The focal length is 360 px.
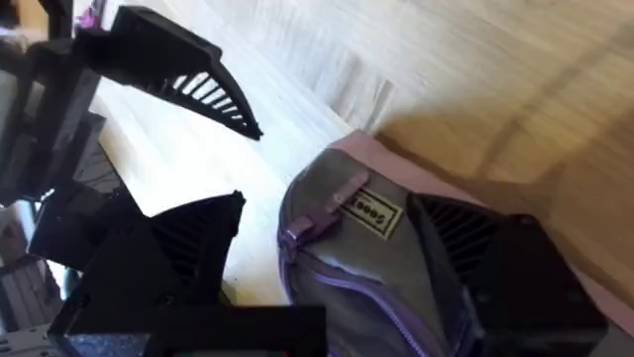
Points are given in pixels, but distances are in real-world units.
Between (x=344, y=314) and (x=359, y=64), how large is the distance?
0.571 feet

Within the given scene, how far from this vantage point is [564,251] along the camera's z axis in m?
0.20

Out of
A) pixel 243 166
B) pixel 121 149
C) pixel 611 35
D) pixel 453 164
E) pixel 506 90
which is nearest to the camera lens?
pixel 611 35

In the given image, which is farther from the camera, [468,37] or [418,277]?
[468,37]

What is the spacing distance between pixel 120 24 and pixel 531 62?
22.4 cm

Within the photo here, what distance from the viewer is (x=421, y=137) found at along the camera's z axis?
0.799 ft

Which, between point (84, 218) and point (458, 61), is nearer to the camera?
point (458, 61)

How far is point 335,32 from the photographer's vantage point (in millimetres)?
276

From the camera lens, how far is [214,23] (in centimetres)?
37.4

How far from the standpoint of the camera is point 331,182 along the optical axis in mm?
225

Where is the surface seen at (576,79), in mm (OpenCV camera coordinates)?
(129, -47, 183)

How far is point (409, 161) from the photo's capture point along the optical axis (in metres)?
0.23

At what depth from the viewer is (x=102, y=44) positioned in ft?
0.65

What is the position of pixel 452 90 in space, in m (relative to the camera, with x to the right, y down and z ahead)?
(0.081, -0.051, 0.225)

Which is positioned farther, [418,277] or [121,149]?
[121,149]

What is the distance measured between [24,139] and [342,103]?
201 mm

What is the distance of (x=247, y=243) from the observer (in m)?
0.40

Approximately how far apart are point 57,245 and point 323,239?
0.18 metres

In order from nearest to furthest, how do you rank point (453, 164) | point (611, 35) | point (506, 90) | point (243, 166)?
point (611, 35) → point (506, 90) → point (453, 164) → point (243, 166)

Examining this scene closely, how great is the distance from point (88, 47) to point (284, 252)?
15.2cm

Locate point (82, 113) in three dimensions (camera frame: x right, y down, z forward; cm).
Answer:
(-14.1, -3.6, 21.4)

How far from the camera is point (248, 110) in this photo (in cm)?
23.9

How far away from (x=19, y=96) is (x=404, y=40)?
0.735 ft
